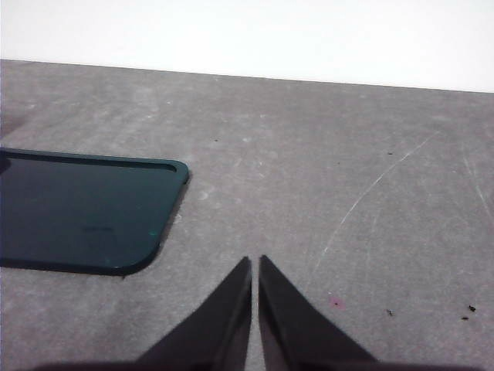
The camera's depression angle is 34 degrees.
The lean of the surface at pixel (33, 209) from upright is 90 degrees.
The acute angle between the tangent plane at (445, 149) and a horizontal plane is 0 degrees.
